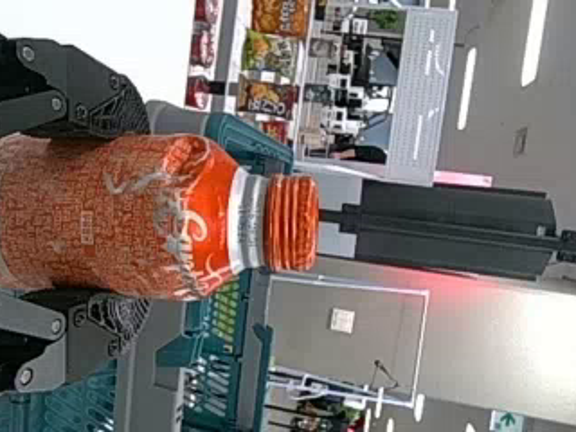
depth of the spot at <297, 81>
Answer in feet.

5.2 feet.

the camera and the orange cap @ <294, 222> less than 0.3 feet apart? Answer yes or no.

No.

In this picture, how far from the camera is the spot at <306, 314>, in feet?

7.6 feet.

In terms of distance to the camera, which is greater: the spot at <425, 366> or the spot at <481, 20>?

The spot at <481, 20>.

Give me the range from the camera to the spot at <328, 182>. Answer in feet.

7.4 feet.

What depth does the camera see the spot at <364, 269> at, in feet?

7.4 feet.

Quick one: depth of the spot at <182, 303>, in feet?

0.9 feet.

